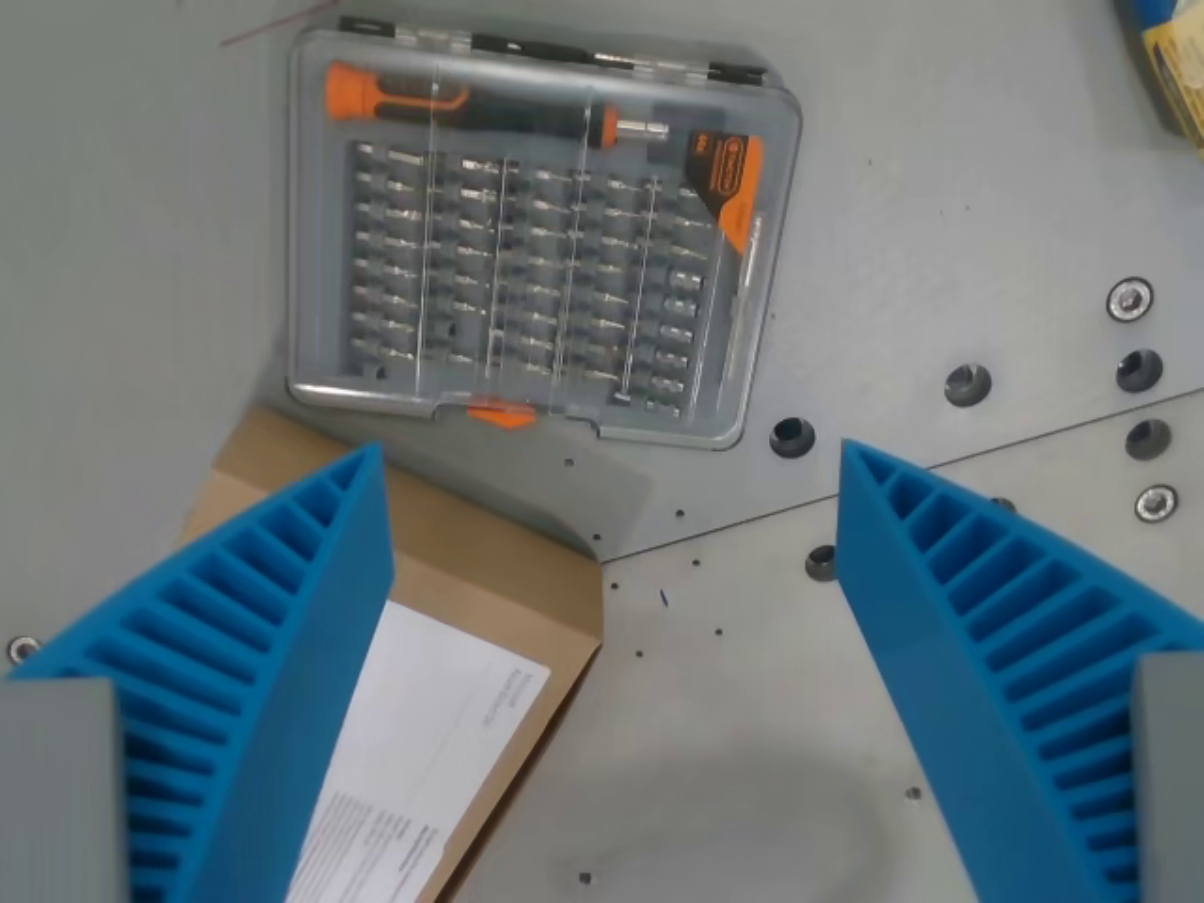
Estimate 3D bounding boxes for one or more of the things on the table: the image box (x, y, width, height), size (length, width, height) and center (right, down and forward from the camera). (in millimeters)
1. screwdriver bit set case: [290, 21, 511, 429], [169, 134, 25], [-25, -74, 410] mm

